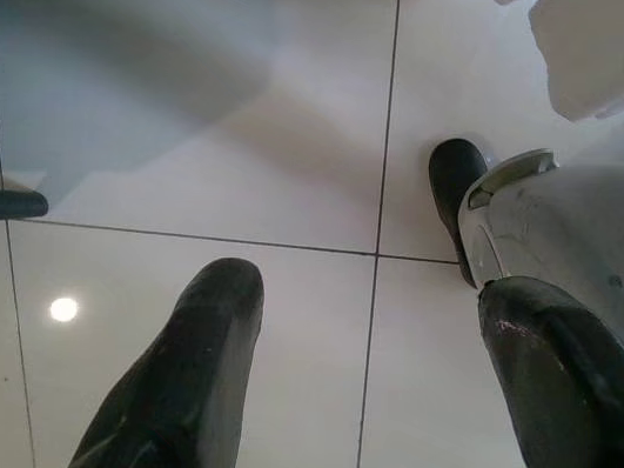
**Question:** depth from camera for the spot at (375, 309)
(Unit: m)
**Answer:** Around 0.658 m.

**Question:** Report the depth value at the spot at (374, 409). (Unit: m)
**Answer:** Around 0.694 m.

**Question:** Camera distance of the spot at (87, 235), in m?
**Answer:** Around 0.705 m.

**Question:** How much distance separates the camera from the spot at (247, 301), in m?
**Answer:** Around 0.089 m.

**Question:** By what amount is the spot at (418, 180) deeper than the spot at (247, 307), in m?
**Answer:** Around 0.529 m.

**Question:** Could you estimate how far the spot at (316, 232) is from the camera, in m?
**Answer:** Around 0.648 m.

